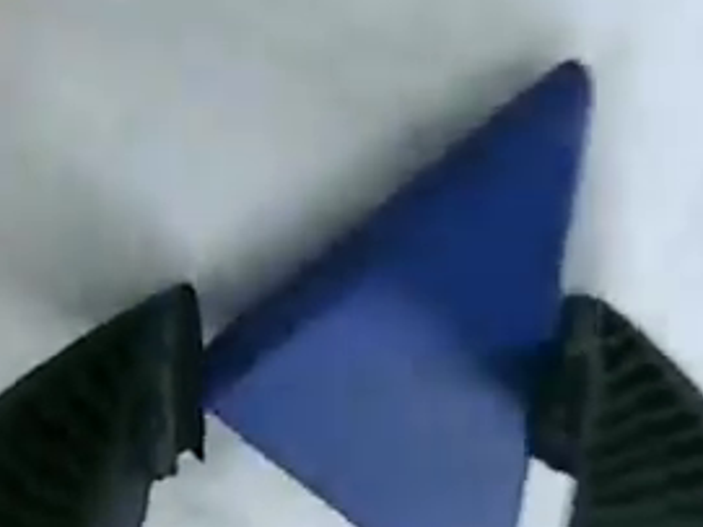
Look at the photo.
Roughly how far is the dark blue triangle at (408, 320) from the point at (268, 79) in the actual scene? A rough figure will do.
3 centimetres
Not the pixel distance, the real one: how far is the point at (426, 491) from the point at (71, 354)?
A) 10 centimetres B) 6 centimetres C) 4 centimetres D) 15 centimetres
C
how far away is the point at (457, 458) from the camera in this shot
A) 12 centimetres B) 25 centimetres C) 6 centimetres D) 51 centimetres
A
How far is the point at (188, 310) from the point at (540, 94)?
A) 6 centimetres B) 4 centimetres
B
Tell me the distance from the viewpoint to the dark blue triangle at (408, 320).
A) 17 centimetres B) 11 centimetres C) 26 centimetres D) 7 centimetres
B
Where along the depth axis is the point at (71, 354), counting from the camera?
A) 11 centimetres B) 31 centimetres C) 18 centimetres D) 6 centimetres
A
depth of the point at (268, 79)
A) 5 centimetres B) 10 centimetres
B
